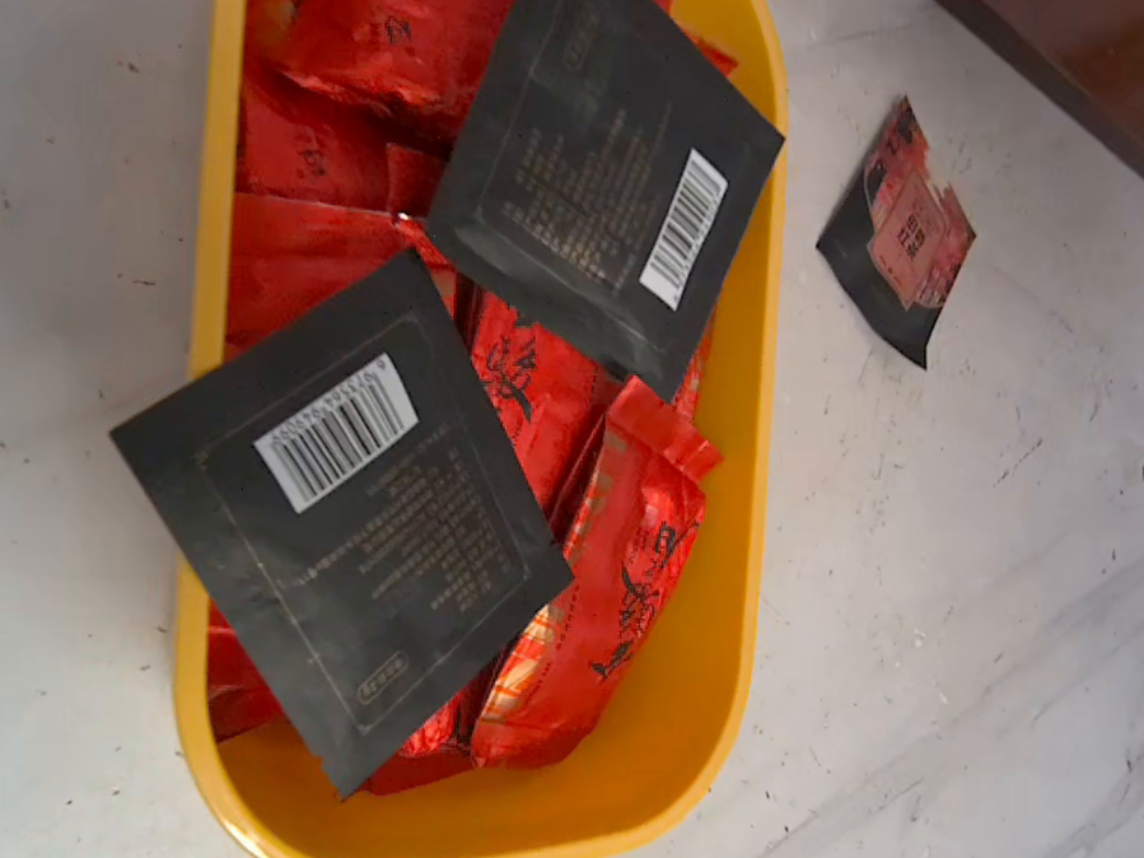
[request] How wide is the black barcoded sachet at column 326, row 470, so I know how far to open the claw (millimeters)? Just the number.
[reply] 77
[request] Looking at this photo, what's the depth of the black barcoded sachet at column 326, row 470 (millimeters)? Just the number.
[reply] 180
[request] What distance is there between the black barcoded sachet at column 326, row 470 and the shallow yellow plastic box at column 479, row 825 (millimeters)? Just the number.
[reply] 101
